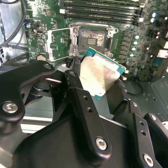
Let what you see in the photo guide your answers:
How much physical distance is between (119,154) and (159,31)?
0.945 ft

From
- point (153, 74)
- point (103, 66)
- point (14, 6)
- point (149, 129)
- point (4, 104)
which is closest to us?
point (4, 104)

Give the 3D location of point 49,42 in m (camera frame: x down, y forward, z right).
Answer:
(-0.078, 0.258, -0.064)

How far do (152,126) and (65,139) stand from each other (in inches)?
2.67

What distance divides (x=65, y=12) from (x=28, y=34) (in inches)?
3.75

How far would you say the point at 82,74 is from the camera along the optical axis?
13.8cm

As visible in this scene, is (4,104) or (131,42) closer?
(4,104)

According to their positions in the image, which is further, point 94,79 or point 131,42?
point 131,42

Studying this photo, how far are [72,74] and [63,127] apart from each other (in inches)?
2.12

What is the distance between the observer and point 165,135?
3.57 inches

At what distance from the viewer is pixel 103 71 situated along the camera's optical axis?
0.446ft

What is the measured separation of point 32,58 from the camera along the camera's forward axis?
12.97 inches

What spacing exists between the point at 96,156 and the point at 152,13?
11.23 inches

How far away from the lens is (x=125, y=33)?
28.2 centimetres

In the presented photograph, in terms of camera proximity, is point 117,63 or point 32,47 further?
point 32,47

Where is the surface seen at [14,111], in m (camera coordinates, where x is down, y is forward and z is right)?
(0.012, 0.062, -0.031)

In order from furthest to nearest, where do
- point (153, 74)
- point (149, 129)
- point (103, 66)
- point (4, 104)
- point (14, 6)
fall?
point (153, 74) → point (14, 6) → point (103, 66) → point (149, 129) → point (4, 104)

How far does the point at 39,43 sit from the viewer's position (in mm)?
309

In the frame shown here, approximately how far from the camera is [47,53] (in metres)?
0.32

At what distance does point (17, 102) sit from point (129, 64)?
29.8 cm

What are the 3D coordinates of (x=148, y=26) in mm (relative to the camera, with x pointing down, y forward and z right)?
(-116, 277, 131)

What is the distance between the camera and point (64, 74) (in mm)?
115

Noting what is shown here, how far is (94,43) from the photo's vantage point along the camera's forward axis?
30.1cm
